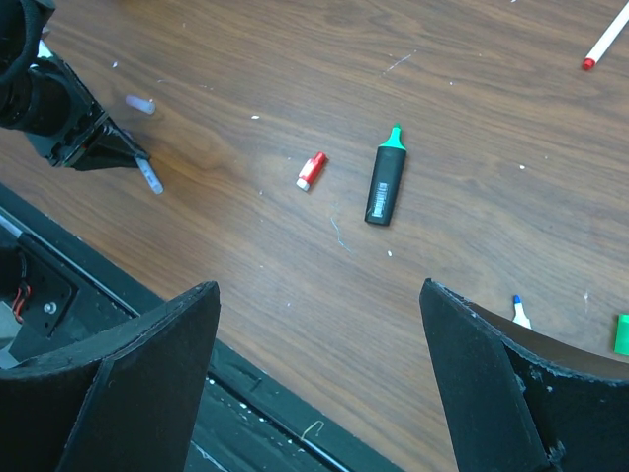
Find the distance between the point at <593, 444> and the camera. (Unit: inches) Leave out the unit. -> 2.2
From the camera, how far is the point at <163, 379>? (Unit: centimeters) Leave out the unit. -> 9.7
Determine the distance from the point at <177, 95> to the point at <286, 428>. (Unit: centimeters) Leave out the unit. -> 39.7
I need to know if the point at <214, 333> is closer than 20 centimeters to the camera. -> yes
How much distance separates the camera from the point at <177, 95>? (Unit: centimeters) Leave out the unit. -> 47.6
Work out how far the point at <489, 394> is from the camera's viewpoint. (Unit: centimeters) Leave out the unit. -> 8.7
